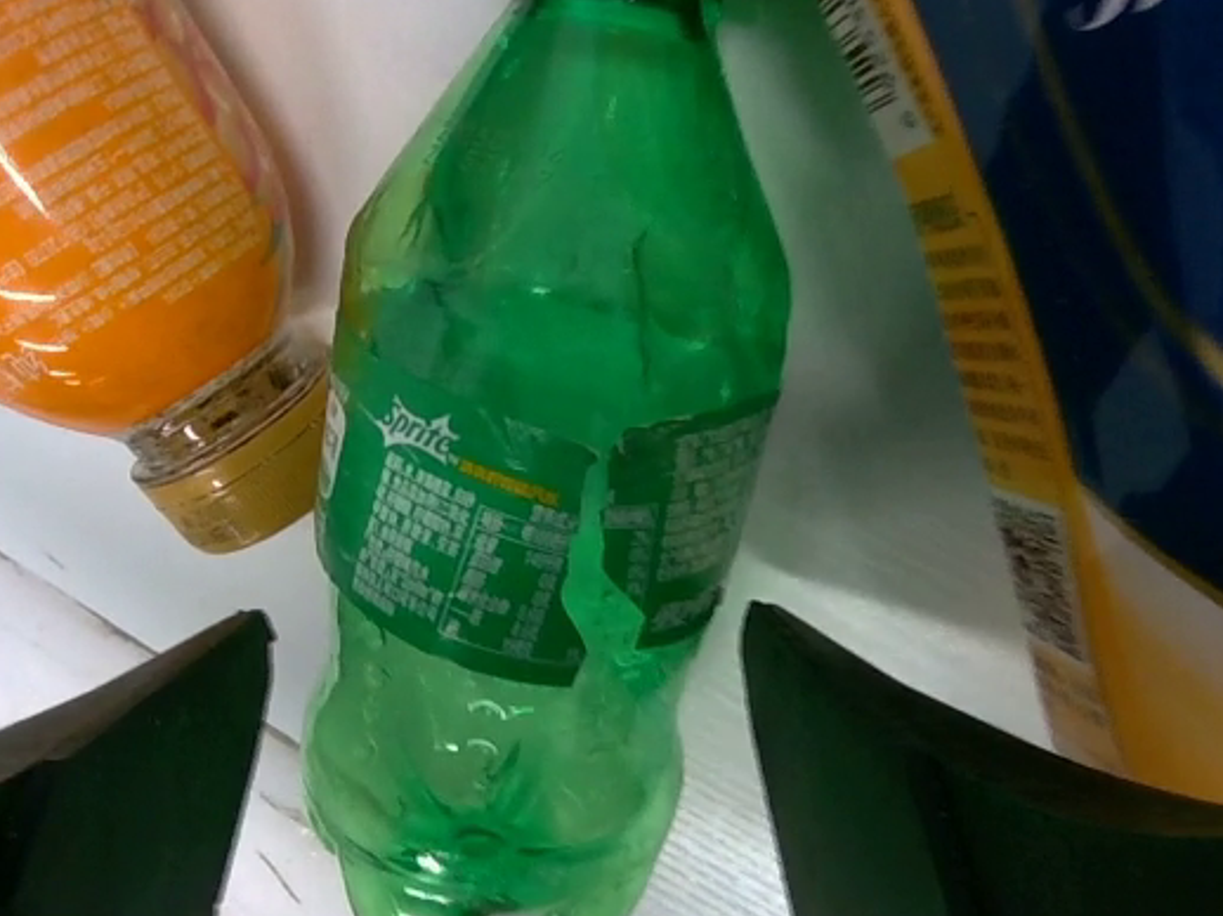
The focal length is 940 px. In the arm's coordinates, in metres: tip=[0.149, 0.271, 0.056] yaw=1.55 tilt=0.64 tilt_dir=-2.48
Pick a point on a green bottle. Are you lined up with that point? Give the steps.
Green bottle: pixel (546, 527)
Where the gripper would land if it went straight down: (505, 630)
Offset right in the picture ≈ 0.015 m
Offset up in the picture ≈ 0.027 m
Picture right, in the arm's axes = (cos(yaw), sin(yaw)) = (cos(1.55), sin(1.55)) = (0.021, 1.000)
Picture up, in the arm's axes = (-sin(yaw), cos(yaw)) = (-1.000, 0.021)
Move = offset right × picture right + offset up × picture up = 0.015 × (0.021, 1.000) + 0.027 × (-1.000, 0.021) = (-0.027, 0.016) m
Goal = tip + move = (0.149, 0.271) + (-0.027, 0.016) = (0.122, 0.287) m
Distance to move = √((-0.027)² + 0.016²) = 0.031 m
Lined up (within 0.02 m)? 0.031 ≥ 0.02, so no
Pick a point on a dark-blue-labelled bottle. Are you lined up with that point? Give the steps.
Dark-blue-labelled bottle: pixel (1125, 291)
Where the gripper would land if it went straight down: (505, 630)
Offset right in the picture ≈ 0.072 m
Offset up in the picture ≈ 0.062 m
Picture right, in the arm's axes = (cos(yaw), sin(yaw)) = (cos(1.55), sin(1.55)) = (0.021, 1.000)
Picture up, in the arm's axes = (-sin(yaw), cos(yaw)) = (-1.000, 0.021)
Move = offset right × picture right + offset up × picture up = 0.072 × (0.021, 1.000) + 0.062 × (-1.000, 0.021) = (-0.060, 0.073) m
Goal = tip + move = (0.149, 0.271) + (-0.060, 0.073) = (0.089, 0.344) m
Distance to move = √((-0.060)² + 0.073²) = 0.094 m
Lined up (within 0.02 m)? 0.094 ≥ 0.02, so no
